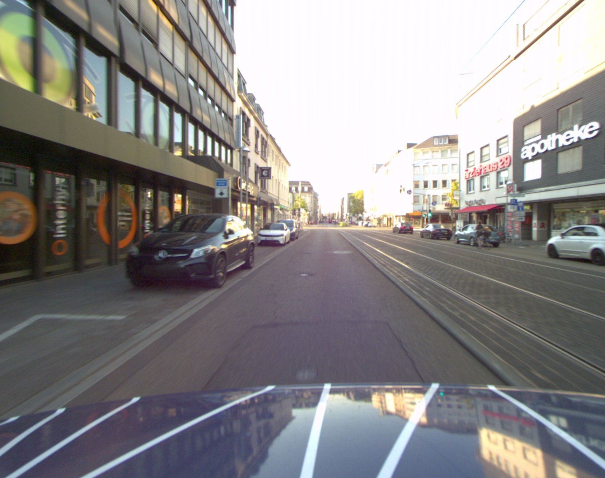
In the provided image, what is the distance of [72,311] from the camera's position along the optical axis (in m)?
6.19

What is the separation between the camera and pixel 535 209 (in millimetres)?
23617

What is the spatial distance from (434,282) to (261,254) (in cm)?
947

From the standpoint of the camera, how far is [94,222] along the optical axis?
34.1 feet

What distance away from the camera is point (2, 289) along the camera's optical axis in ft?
26.4

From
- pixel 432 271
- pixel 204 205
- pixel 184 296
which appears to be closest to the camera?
pixel 184 296

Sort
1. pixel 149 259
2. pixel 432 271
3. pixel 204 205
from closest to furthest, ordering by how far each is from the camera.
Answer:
pixel 149 259 < pixel 432 271 < pixel 204 205

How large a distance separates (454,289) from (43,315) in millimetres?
7976

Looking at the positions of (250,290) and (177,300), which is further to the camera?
(250,290)

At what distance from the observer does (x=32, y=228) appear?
787 centimetres

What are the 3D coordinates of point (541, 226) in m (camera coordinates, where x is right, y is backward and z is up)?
(18.70, -23.30, 0.95)

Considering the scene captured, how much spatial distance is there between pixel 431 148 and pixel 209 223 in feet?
206

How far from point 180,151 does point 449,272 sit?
42.0 ft

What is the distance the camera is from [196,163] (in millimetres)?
15464

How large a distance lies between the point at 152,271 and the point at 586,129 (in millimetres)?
24949

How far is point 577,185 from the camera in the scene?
756 inches

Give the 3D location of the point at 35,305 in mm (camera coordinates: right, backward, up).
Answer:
(-5019, -6564, -1249)

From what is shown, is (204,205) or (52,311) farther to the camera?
(204,205)

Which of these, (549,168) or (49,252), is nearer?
(49,252)

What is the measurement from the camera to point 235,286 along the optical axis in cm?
853

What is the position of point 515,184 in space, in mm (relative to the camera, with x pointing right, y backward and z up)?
(17971, -25116, 4510)

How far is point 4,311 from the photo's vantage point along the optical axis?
6.23 metres

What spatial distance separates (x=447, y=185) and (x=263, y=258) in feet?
188
